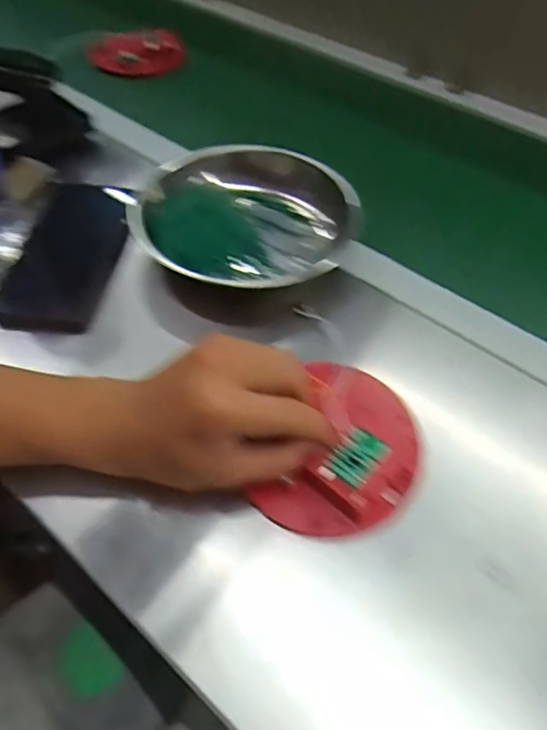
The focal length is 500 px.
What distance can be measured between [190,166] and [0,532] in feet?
2.79

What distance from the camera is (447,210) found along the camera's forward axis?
87.6 cm

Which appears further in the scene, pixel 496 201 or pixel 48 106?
pixel 496 201

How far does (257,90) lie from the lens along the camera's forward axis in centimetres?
87.4

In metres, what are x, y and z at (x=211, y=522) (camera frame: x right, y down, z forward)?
(-0.154, 0.389, 1.242)

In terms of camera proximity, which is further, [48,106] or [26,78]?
[48,106]

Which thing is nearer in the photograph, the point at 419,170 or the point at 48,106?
the point at 48,106

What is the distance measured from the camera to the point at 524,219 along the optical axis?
894 mm

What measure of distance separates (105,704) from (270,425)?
0.27 metres

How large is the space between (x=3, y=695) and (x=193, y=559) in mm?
1037

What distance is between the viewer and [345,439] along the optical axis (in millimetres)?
306

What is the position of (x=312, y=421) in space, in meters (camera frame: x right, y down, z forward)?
(0.022, 0.032, 0.286)

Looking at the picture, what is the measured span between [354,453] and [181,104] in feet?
2.35

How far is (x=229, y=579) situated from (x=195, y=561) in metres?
0.10

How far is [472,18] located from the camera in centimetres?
61.8

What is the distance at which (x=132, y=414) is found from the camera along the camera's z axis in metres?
0.28

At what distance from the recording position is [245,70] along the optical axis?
80.5cm

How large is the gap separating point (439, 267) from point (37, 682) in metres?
0.84

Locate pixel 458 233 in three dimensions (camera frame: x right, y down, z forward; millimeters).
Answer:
(333, -237, 903)

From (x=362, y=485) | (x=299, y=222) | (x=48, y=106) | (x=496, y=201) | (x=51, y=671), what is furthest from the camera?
(x=496, y=201)

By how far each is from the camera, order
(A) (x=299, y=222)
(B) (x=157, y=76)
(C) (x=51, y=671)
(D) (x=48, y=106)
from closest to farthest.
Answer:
1. (C) (x=51, y=671)
2. (A) (x=299, y=222)
3. (D) (x=48, y=106)
4. (B) (x=157, y=76)

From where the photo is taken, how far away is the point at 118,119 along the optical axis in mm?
593

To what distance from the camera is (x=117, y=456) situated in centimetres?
29.5
